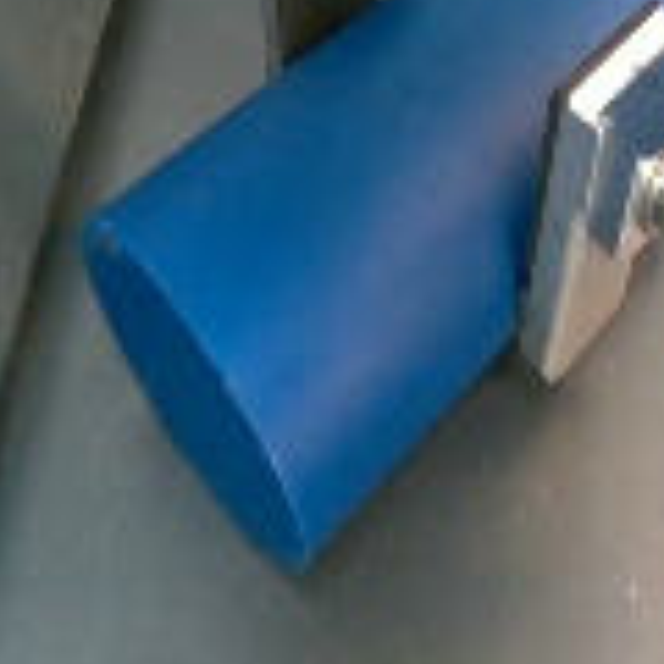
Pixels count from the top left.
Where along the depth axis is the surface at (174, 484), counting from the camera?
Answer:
Approx. 13.9 centimetres
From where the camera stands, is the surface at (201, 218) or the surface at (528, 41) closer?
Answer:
The surface at (201, 218)
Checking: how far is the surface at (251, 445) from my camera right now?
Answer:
Approx. 12.5 centimetres
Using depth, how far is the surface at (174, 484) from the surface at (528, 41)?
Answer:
Approx. 8.4 centimetres
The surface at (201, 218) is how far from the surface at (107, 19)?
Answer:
Approx. 8.7 centimetres
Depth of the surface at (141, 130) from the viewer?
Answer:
Approx. 18.1 centimetres
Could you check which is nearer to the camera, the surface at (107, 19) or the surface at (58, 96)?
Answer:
The surface at (58, 96)
